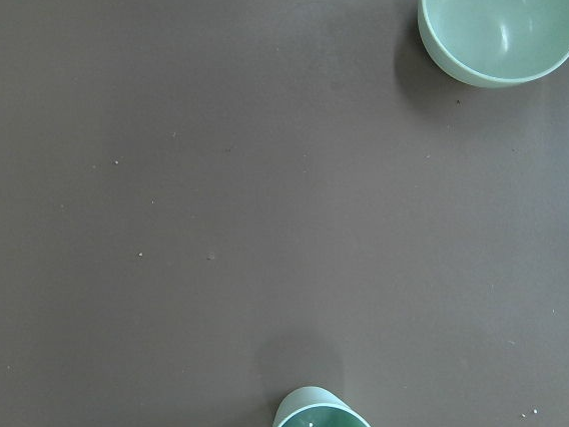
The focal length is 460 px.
1. What's the depth to the spot at pixel (x=382, y=100)? Tell me briefly.
Approximately 416 mm.
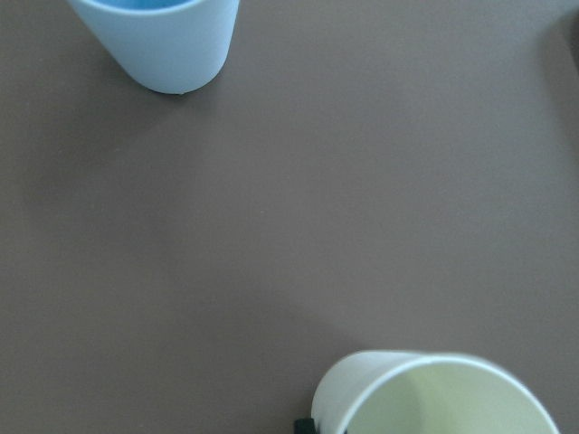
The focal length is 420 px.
2. What's the depth to the spot at pixel (x=361, y=193)? Tell me briefly.
Approximately 226 mm.
